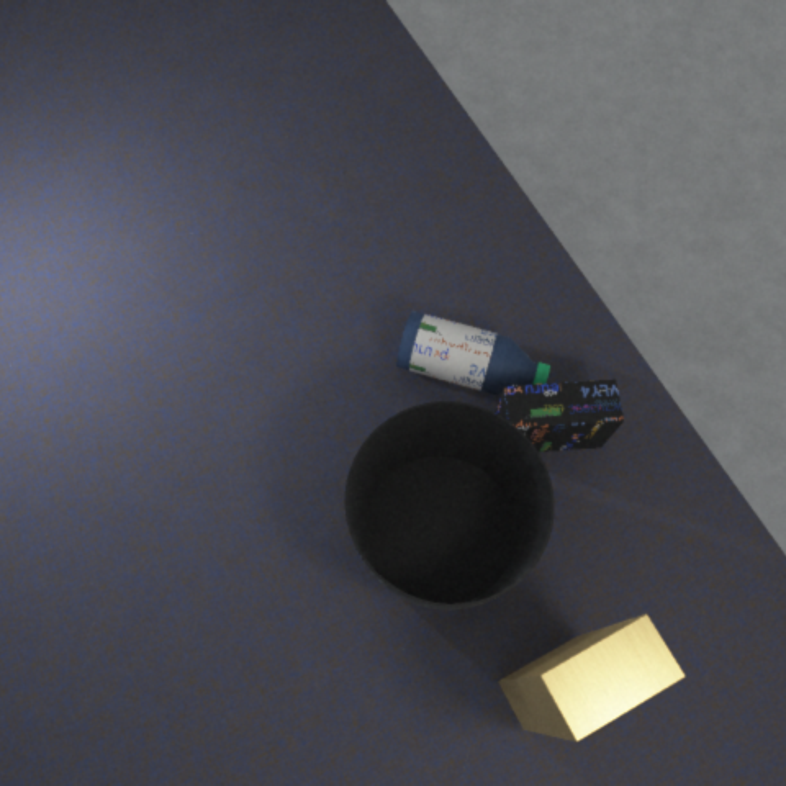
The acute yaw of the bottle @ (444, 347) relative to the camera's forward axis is 74 degrees.
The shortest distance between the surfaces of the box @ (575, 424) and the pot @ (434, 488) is 1.4 centimeters.
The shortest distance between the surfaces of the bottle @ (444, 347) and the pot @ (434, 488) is 6.9 centimeters.
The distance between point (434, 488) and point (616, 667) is 31.2 centimeters.
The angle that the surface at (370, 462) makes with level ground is 85 degrees.
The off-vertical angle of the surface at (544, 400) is 90 degrees.
